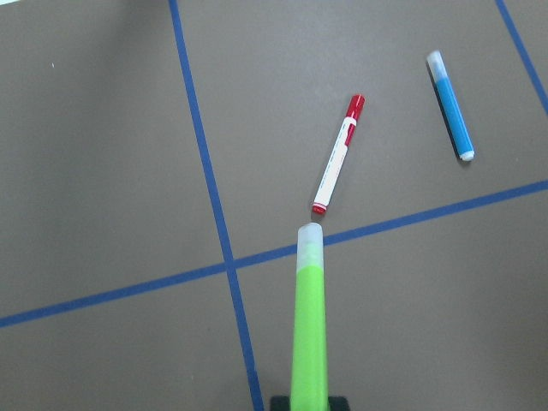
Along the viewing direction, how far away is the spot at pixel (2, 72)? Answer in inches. 19.4 in
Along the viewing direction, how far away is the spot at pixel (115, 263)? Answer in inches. 16.7 in
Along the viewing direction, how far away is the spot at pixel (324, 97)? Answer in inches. 18.4 in
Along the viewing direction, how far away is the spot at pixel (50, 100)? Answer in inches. 18.9 in
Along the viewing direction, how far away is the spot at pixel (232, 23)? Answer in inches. 19.6 in
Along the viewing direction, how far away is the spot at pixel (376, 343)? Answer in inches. 15.5 in
